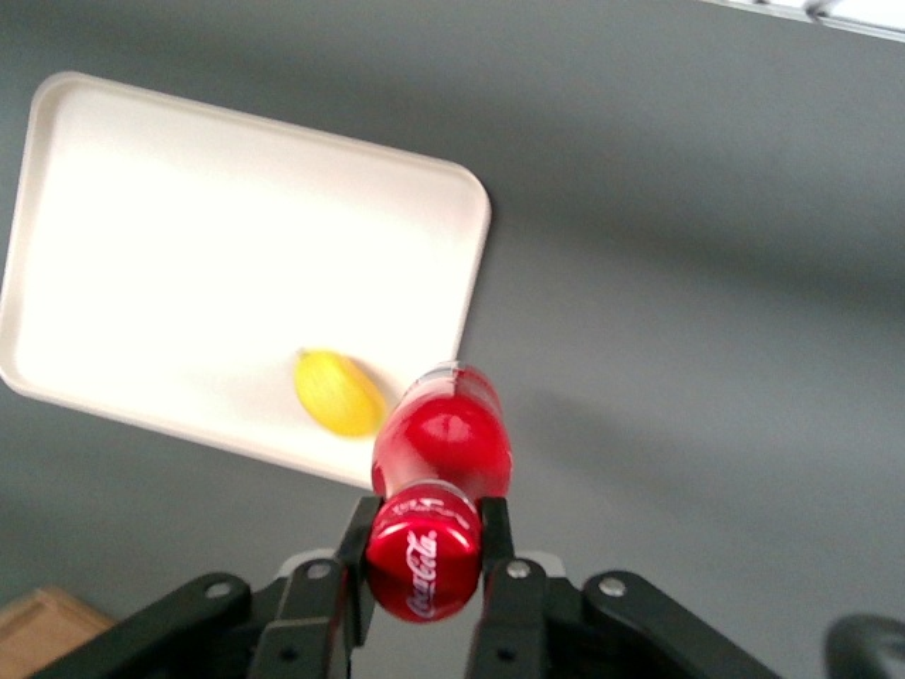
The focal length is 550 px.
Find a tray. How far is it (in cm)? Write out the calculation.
Position in the image: (195, 244)
Opposite edges: (12, 230), (459, 337)
Span in pixels = √((459 - 12)² + (337 - 230)²) = 460 px
Physical span ≈ 38.0 cm
Depth = focal length · physical span / span in pixels = 550 · 38.0 / 460 = 45.4 cm
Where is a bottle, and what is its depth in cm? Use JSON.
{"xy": [441, 446], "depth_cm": 16.2}
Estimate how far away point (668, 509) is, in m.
0.44
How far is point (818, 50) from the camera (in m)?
0.41
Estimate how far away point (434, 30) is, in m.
0.42
